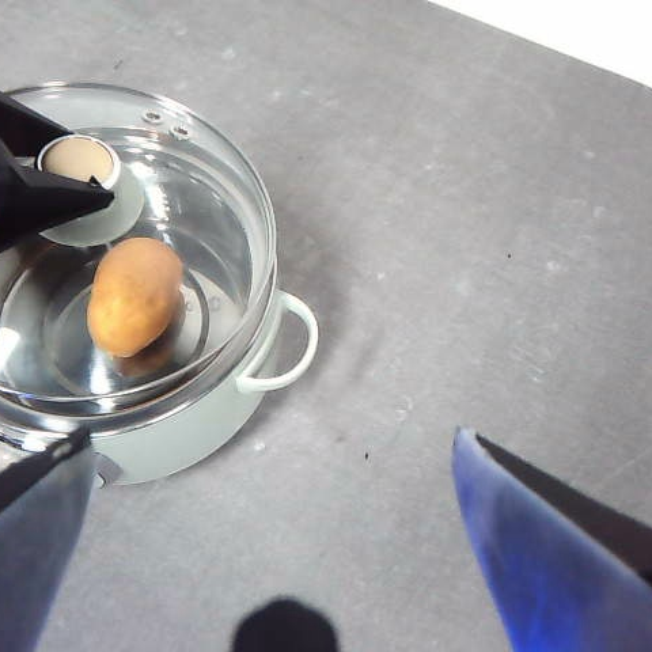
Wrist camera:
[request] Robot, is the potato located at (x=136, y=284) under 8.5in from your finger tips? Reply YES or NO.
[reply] NO
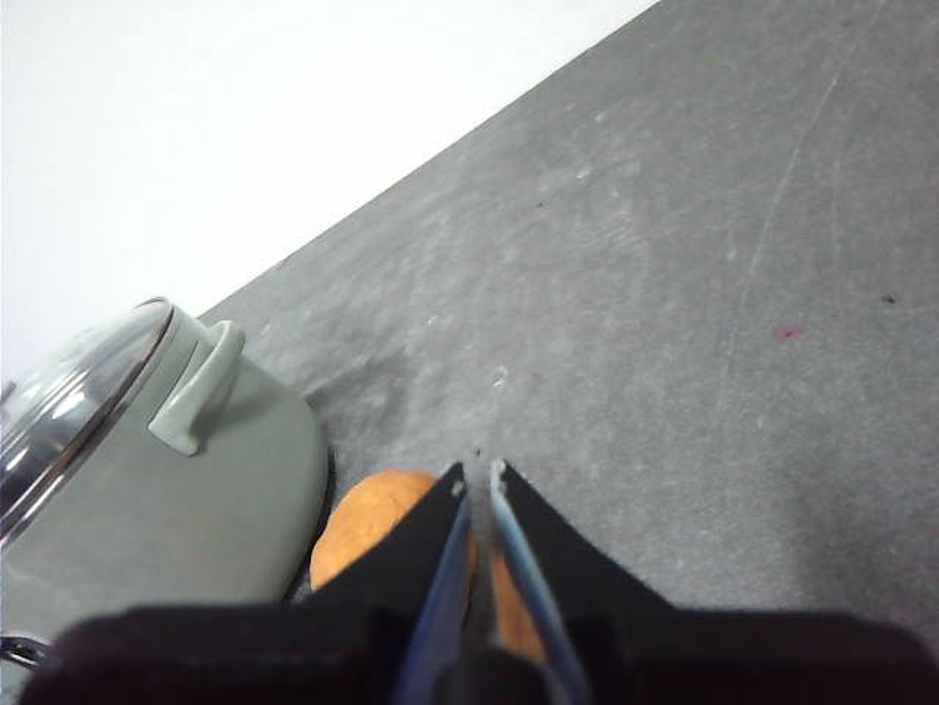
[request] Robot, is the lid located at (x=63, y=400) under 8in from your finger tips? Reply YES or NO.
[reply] NO
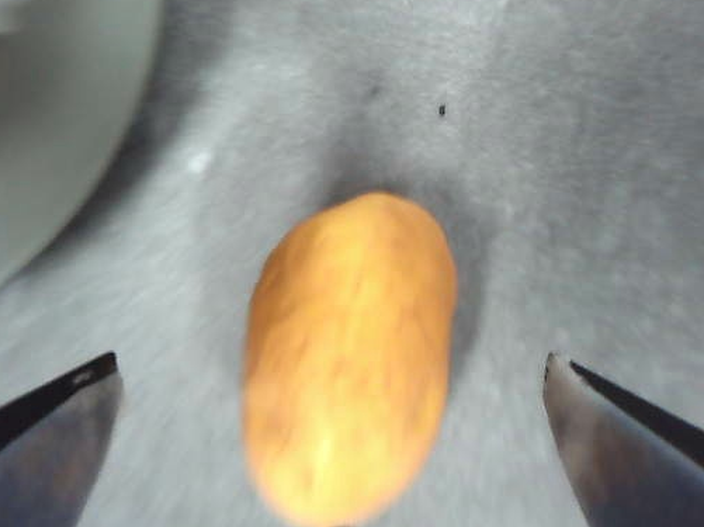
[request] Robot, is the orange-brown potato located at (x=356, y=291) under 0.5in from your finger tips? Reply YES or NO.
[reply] NO
